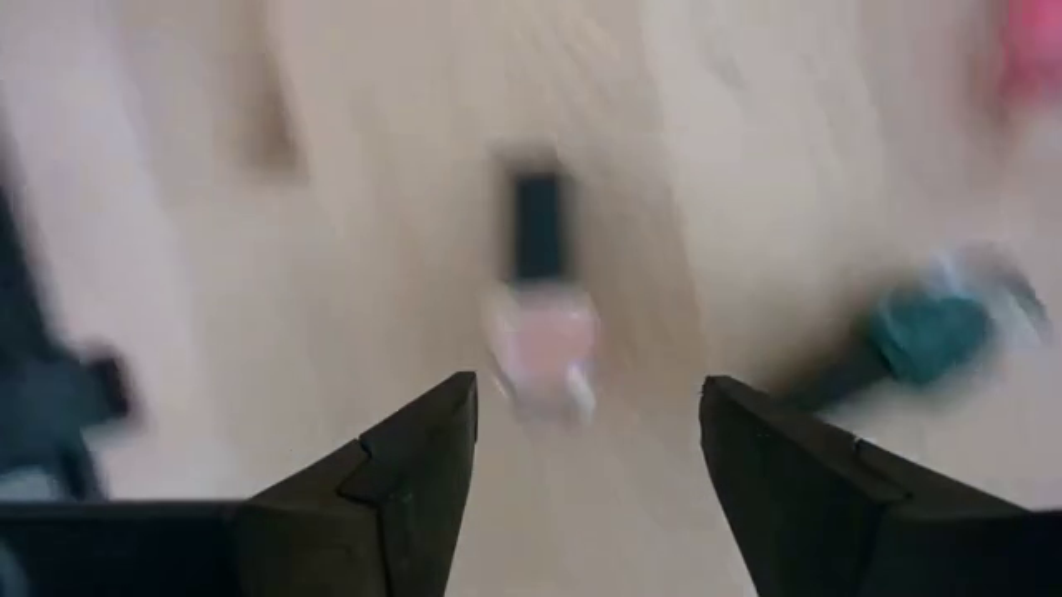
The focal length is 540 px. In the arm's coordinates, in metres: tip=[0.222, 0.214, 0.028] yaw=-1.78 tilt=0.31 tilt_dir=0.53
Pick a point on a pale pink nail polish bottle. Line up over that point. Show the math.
Pale pink nail polish bottle: pixel (540, 307)
Where the gripper would land: (598, 359)
Offset right in the image ≈ -0.015 m
Offset up in the image ≈ 0.013 m
Image right, in the arm's axes = (cos(yaw), sin(yaw)) = (cos(-1.78), sin(-1.78)) = (-0.208, -0.978)
Image up, in the arm's axes = (-sin(yaw), cos(yaw)) = (0.978, -0.208)
Move = offset right × image right + offset up × image up = -0.015 × (-0.208, -0.978) + 0.013 × (0.978, -0.208) = (0.016, 0.012) m
Goal = tip + move = (0.222, 0.214) + (0.016, 0.012) = (0.238, 0.226) m
Length of the move = √(0.016² + 0.012²) = 0.02000 m
Lined up already (within 0.02 m)? 0.02000 ≥ 0.02, so no
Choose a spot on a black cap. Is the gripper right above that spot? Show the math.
Black cap: pixel (540, 201)
Where the gripper would land: (598, 359)
Offset right in the image ≈ -0.016 m
Offset up in the image ≈ 0.040 m
Image right, in the arm's axes = (cos(yaw), sin(yaw)) = (cos(-1.78), sin(-1.78)) = (-0.208, -0.978)
Image up, in the arm's axes = (-sin(yaw), cos(yaw)) = (0.978, -0.208)
Move = offset right × image right + offset up × image up = -0.016 × (-0.208, -0.978) + 0.040 × (0.978, -0.208) = (0.042, 0.007) m
Goal = tip + move = (0.222, 0.214) + (0.042, 0.007) = (0.264, 0.221) m
Length of the move = √(0.042² + 0.007²) = 0.043 m
Lined up (within 0.02 m)? 0.043 ≥ 0.02, so no
